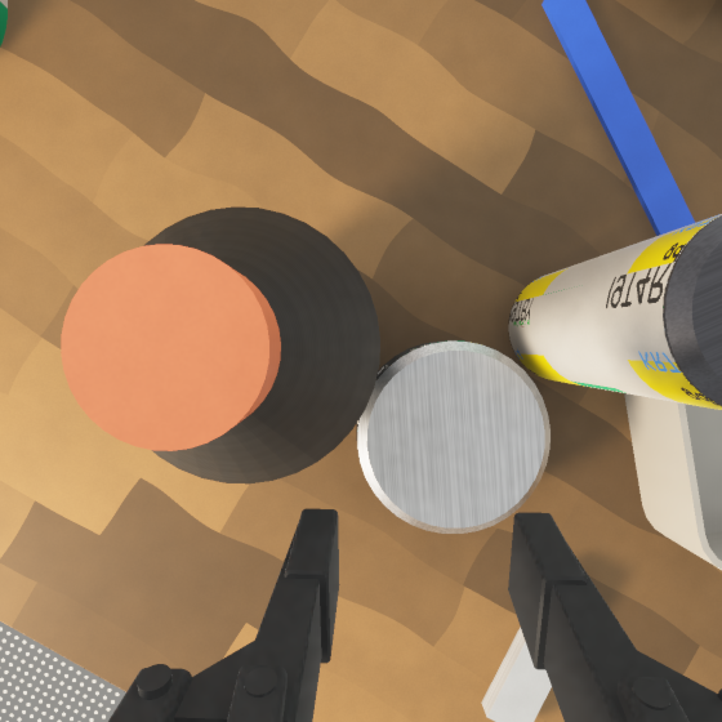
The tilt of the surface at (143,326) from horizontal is 0 degrees.
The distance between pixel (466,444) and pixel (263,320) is 6.5 inches.
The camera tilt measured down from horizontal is 88 degrees.
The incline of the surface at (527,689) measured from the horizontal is 0 degrees.
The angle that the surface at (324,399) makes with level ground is 59 degrees.
